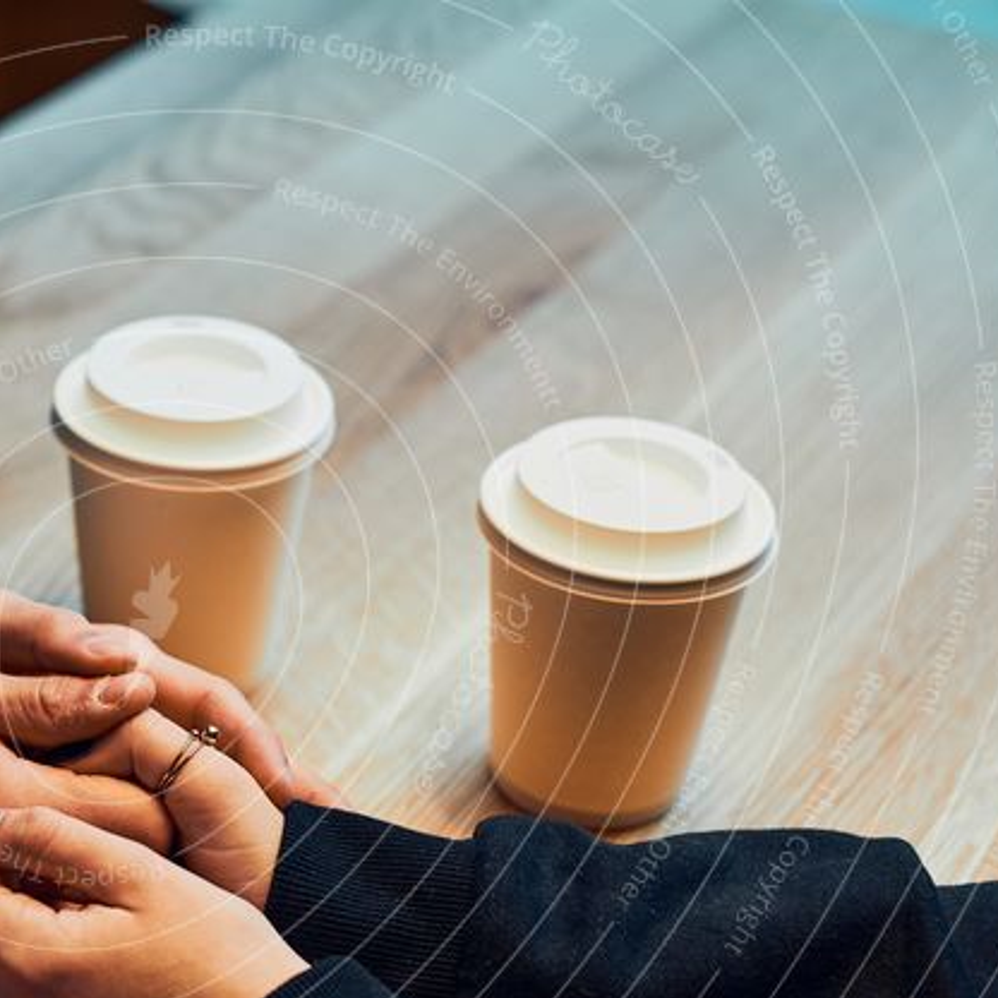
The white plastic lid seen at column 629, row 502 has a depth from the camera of 807 millimetres.
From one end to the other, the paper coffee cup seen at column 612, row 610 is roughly 121 millimetres.
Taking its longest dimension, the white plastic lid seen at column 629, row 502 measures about 87 millimetres.
